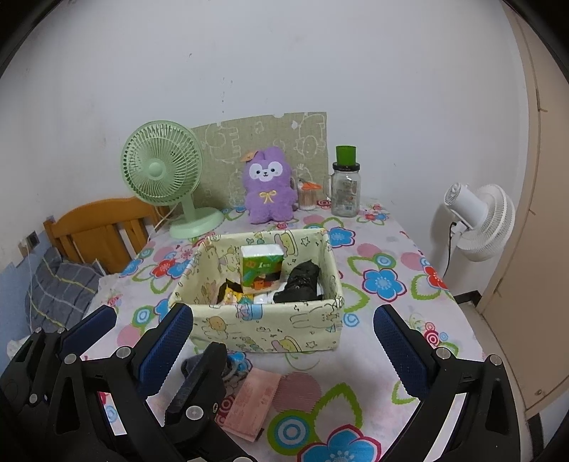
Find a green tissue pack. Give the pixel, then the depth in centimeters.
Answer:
(261,265), 27.6 centimeters

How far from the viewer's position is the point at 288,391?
0.704ft

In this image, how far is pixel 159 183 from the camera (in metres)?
0.435

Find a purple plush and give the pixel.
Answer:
[269, 185]

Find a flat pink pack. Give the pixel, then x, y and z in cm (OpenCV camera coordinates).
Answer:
[254, 402], at (-3.1, 17.8, 19.8)

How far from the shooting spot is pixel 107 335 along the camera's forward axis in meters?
0.281

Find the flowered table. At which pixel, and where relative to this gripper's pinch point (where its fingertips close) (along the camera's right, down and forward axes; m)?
[384,281], offset (0.178, 0.030, 0.224)

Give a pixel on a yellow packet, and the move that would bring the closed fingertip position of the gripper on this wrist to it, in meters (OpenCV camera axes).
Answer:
(231, 293), offset (-0.071, 0.032, 0.159)

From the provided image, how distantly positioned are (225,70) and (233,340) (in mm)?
678

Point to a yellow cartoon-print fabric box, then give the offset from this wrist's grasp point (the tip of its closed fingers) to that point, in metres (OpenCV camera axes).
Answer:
(270, 327), offset (-0.014, 0.055, 0.096)

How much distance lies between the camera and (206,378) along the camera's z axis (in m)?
0.079

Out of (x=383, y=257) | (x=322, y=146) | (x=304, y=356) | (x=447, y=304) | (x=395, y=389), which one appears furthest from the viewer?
(x=322, y=146)

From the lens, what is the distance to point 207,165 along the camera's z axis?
640mm

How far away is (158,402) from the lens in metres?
0.194

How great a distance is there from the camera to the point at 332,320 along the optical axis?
0.219 meters

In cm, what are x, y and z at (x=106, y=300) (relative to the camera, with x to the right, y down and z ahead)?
(-39.0, 12.6, 35.8)

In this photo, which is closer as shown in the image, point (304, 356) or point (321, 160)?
point (304, 356)

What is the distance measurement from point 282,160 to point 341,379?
542 millimetres

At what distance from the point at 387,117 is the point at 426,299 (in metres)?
0.552

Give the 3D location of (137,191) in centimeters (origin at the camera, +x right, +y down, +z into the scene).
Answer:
(-37.1, -13.2, 45.7)

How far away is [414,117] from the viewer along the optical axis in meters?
0.531

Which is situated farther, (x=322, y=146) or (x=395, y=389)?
(x=322, y=146)

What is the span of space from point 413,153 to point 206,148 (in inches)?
26.79
